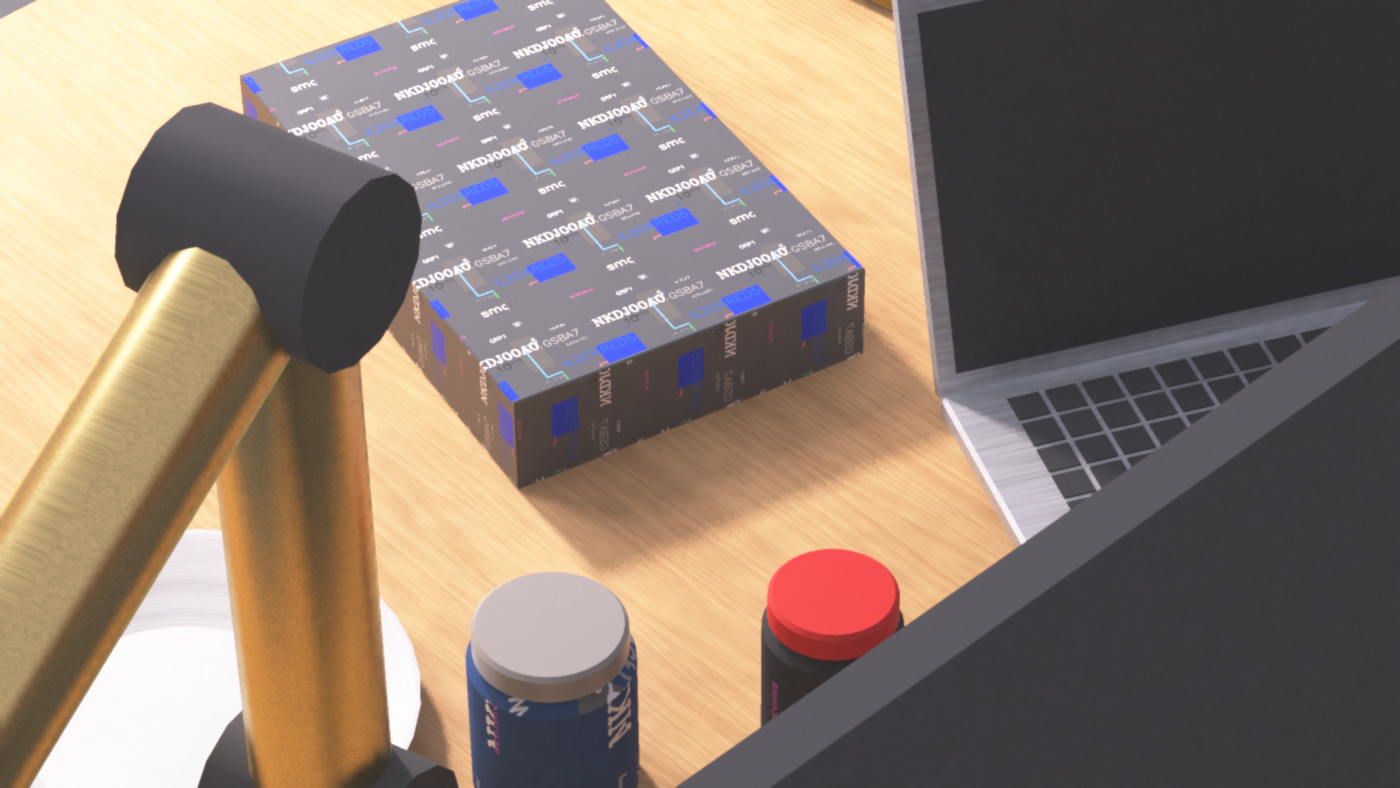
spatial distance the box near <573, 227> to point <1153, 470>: 0.68 m
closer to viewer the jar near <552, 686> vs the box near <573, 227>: the jar
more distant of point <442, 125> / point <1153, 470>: point <442, 125>
